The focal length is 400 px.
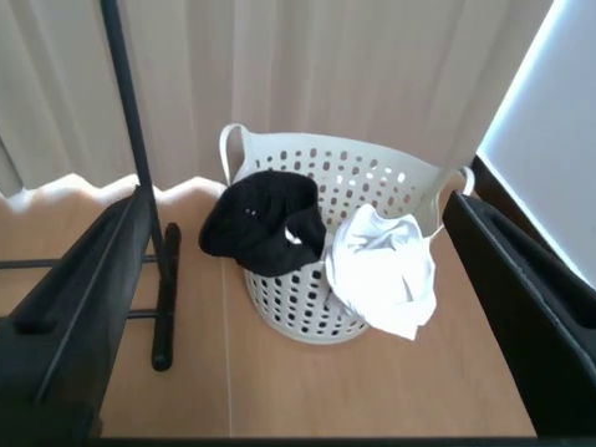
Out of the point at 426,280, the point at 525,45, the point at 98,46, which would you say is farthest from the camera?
the point at 525,45

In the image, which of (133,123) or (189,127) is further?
(189,127)

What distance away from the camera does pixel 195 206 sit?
119.0cm

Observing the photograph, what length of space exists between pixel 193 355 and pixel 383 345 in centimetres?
42.3

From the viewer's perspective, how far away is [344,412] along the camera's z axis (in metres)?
0.806

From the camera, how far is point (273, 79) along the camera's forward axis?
1051 mm

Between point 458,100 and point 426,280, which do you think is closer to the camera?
point 426,280

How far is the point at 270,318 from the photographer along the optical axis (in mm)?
874

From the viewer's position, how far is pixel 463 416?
2.718 feet

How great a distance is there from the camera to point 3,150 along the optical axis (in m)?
1.001

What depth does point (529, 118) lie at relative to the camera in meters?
1.147

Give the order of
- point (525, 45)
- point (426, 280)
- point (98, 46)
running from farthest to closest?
point (525, 45) → point (98, 46) → point (426, 280)

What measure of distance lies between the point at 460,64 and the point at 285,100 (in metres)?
0.474

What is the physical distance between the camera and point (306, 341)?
89.2 cm

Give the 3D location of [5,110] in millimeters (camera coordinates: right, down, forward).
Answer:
(-723, -281, 944)

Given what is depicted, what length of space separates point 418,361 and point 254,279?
405 millimetres

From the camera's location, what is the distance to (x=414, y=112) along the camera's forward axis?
118.8cm

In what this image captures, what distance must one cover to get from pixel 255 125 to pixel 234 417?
74.0cm

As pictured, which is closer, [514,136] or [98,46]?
[98,46]

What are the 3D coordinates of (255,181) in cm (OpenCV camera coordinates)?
(-7.4, -7.3, 69.9)

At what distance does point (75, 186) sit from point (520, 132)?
4.326 ft

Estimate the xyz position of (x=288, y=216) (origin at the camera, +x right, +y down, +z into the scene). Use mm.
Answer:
(-18, -13, 699)

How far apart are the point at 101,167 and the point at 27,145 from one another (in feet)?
0.623
